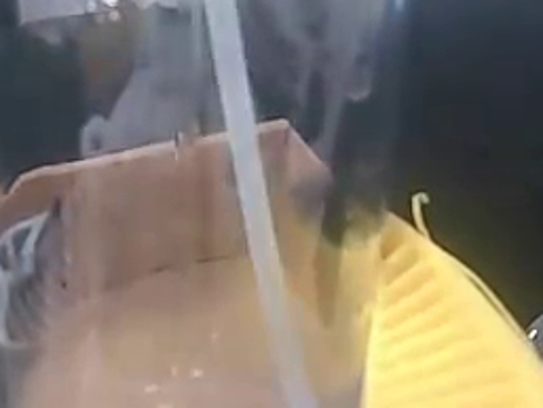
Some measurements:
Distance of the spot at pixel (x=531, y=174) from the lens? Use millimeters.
444 mm

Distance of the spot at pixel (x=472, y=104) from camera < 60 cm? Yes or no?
yes

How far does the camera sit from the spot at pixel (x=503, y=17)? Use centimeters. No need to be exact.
59 cm

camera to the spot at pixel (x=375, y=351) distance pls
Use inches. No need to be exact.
4 in

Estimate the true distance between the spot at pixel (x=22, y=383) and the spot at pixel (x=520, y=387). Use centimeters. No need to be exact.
5 cm

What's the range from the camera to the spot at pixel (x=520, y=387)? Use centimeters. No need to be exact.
10 cm

